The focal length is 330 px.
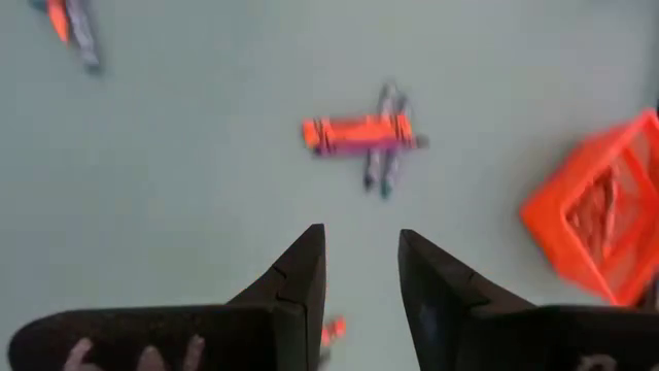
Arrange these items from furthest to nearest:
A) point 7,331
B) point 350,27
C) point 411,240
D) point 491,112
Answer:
1. point 491,112
2. point 350,27
3. point 7,331
4. point 411,240

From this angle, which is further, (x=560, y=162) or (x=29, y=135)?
(x=560, y=162)

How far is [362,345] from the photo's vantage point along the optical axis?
26.8 cm

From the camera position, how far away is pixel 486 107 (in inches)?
12.21

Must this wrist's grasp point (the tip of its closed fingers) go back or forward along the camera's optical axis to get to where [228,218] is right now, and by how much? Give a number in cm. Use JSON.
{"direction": "forward", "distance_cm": 12.9}

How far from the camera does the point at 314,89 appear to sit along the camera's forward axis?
25.9 centimetres

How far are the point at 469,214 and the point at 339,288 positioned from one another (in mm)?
136

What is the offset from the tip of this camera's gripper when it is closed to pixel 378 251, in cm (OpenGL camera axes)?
(2.6, -3.4, -16.5)

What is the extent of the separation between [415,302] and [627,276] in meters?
0.34

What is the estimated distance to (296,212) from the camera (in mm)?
253

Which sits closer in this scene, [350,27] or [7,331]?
[7,331]

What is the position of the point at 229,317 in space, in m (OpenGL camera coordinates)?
(-0.011, -0.014, -0.036)

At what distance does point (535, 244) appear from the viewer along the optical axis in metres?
0.33

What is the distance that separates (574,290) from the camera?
0.34 m

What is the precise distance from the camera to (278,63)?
0.25m

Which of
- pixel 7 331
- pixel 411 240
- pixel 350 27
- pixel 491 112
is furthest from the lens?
pixel 491 112

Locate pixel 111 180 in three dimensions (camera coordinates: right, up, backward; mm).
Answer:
(-145, 4, -216)

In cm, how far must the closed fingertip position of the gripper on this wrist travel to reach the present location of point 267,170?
15.3

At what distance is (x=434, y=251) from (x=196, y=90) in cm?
20.8

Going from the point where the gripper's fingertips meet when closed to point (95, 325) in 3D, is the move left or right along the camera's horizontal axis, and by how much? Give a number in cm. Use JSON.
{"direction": "left", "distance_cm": 3.6}

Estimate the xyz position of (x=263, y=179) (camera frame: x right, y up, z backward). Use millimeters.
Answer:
(-52, 6, -246)

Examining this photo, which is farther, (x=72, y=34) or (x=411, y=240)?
(x=72, y=34)

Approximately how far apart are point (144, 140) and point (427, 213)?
0.738 feet

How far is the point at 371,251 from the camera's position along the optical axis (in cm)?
27.2

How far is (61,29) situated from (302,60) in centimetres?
15.4

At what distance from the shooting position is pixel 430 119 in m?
0.29

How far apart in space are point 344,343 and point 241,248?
0.11m
